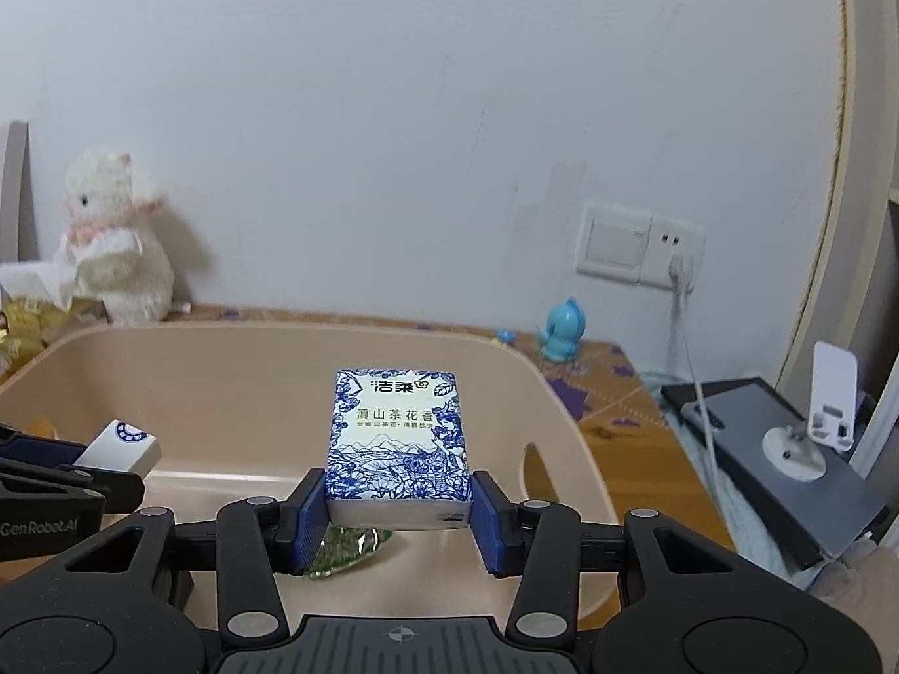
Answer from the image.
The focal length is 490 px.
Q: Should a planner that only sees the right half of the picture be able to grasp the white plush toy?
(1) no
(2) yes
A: (1)
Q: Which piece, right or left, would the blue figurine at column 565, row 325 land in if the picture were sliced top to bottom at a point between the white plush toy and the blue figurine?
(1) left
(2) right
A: (2)
